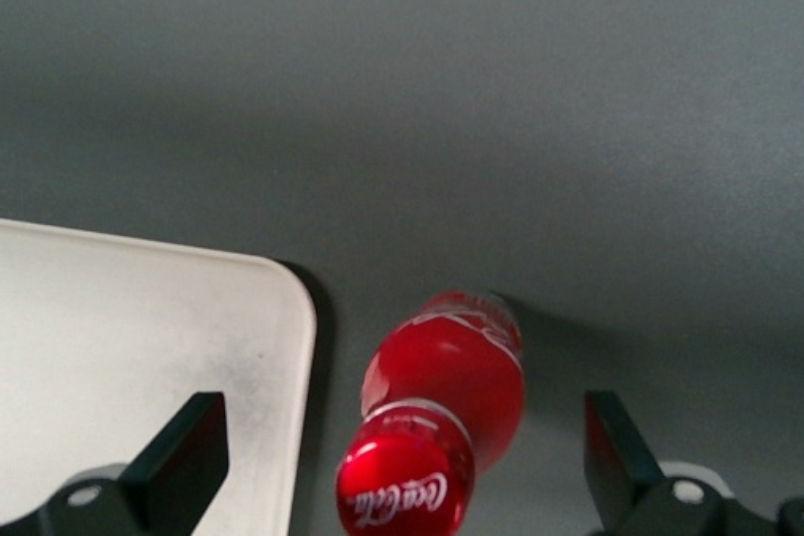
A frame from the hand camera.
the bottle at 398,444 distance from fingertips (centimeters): 3.5
